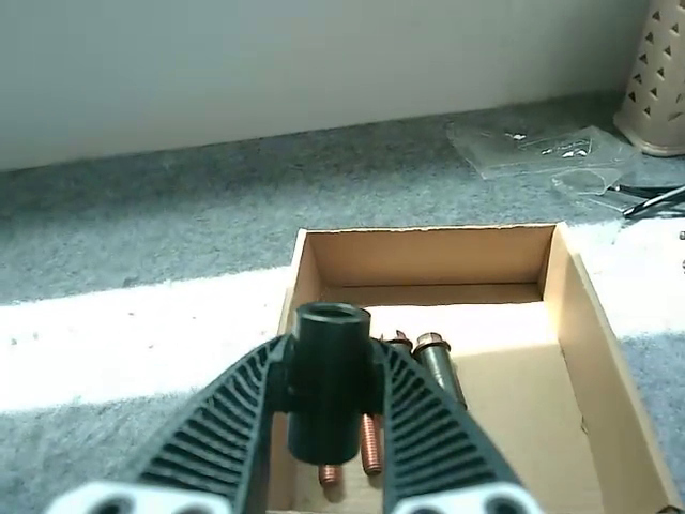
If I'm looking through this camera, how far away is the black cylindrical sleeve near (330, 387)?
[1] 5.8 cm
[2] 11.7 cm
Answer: [2]
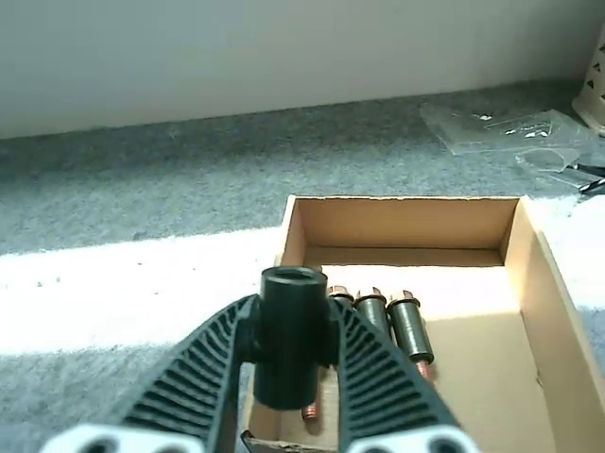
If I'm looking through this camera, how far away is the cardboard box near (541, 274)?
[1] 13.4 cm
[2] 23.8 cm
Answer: [2]
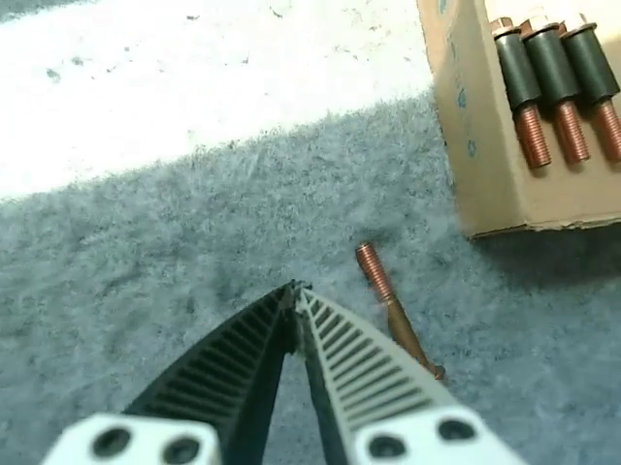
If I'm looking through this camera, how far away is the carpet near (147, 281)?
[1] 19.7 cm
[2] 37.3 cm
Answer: [1]
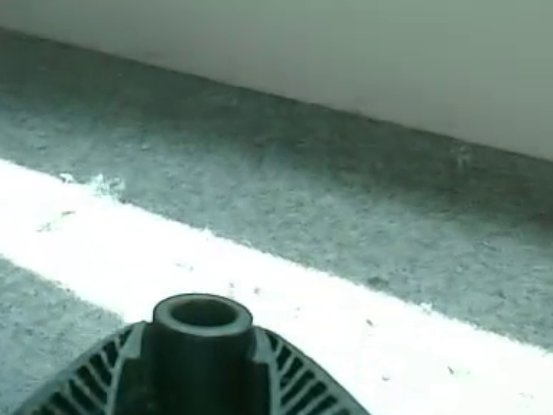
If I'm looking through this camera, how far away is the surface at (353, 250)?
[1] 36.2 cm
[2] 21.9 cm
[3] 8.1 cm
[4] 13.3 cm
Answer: [1]
